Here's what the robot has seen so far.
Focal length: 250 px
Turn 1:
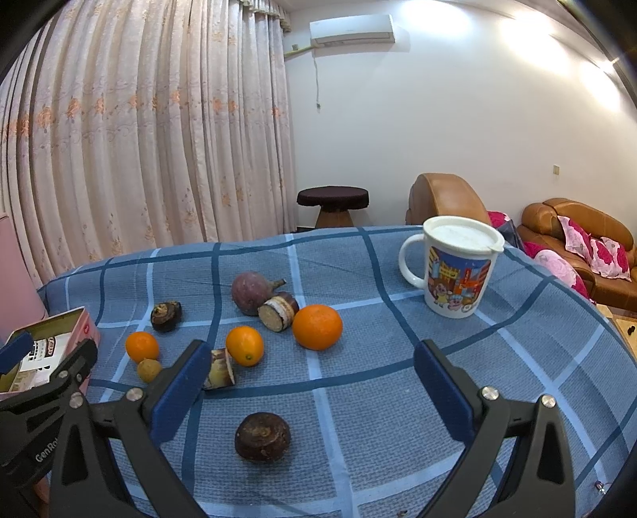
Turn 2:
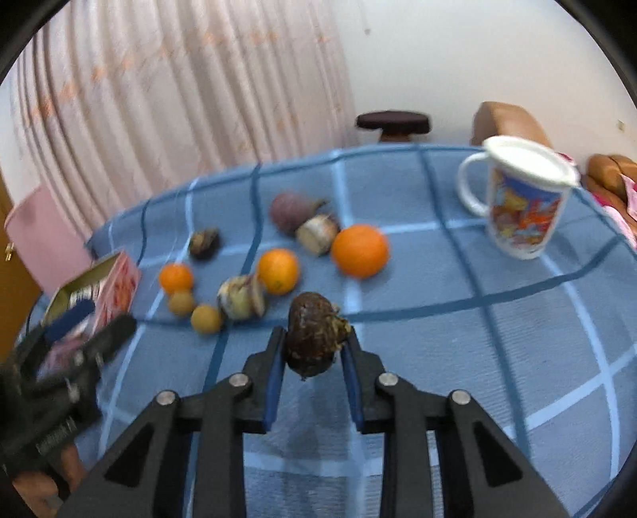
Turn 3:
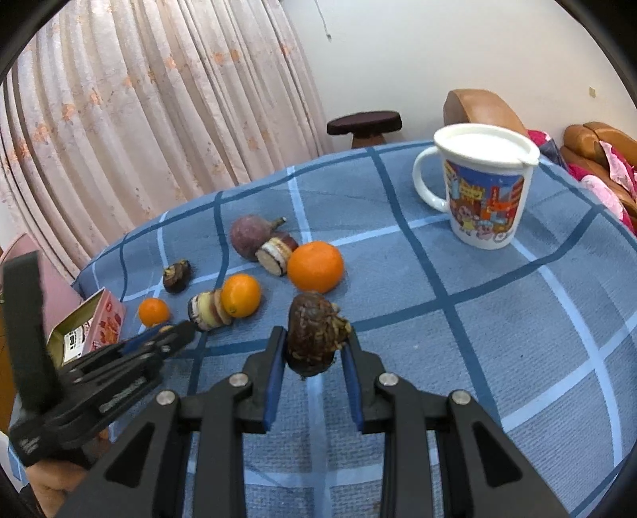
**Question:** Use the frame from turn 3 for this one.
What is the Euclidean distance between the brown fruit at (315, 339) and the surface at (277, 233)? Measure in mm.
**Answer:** 154 millimeters

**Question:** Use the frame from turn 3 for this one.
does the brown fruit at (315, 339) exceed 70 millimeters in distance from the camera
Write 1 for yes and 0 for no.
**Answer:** 1

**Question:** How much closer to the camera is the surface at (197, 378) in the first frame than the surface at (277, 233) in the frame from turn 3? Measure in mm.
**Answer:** 146 millimeters

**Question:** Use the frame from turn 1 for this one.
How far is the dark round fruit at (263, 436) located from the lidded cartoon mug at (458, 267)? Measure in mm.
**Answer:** 224 millimeters

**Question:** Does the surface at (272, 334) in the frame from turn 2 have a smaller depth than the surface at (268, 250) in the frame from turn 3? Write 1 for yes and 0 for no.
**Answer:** 1

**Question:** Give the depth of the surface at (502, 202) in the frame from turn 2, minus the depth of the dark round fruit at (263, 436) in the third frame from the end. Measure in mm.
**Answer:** 36 millimeters

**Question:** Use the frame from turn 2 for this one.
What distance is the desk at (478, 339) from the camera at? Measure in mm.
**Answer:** 136 millimeters

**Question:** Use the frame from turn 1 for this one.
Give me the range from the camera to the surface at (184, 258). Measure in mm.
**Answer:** 309 millimeters

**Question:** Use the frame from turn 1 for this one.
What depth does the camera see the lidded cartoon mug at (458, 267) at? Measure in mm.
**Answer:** 212 millimeters

